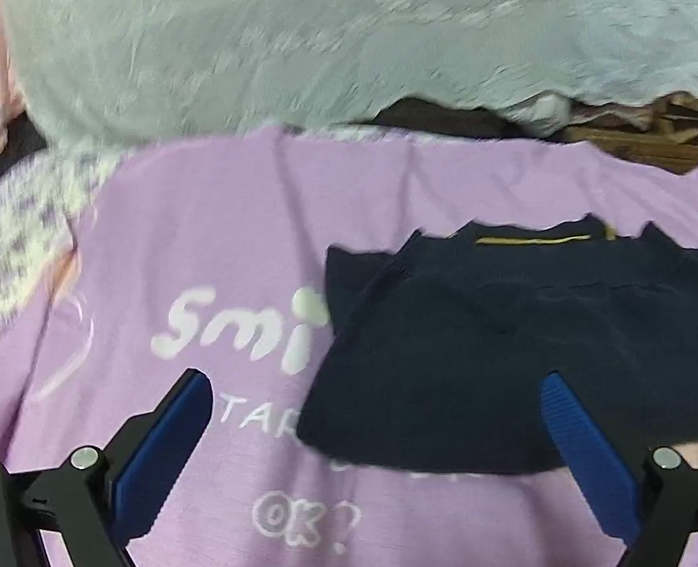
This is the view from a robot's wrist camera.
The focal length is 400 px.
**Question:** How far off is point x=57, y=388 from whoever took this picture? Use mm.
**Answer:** Close to 248 mm.

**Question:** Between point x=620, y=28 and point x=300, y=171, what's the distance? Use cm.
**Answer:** Roughly 50.2 cm.

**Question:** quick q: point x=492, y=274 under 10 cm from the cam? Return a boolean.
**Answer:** False

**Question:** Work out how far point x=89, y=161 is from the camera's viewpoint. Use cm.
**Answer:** Depth: 65.9 cm.

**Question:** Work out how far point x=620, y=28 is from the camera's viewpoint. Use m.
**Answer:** Close to 0.388 m.

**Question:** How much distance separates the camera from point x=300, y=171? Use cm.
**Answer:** It's roughly 43.9 cm from the lens.

